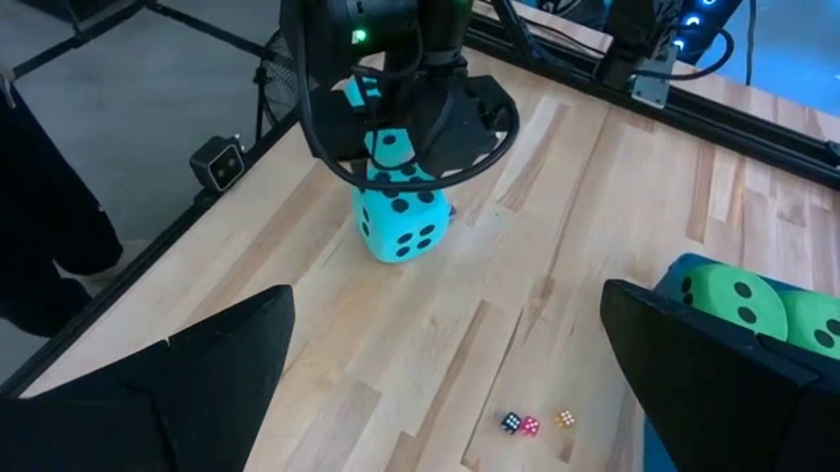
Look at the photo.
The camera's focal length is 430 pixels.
Operator: Which horizontal direction in the frame leads the green die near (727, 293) to the dice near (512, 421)?
Robot: left
Operator: Does a 0.15 metres forward stroke of the gripper carry the fingertips past the dice? Yes or no?
Robot: no
Operator: Does the green die need to move down or up in the image so that it reaches the dice?
Robot: down
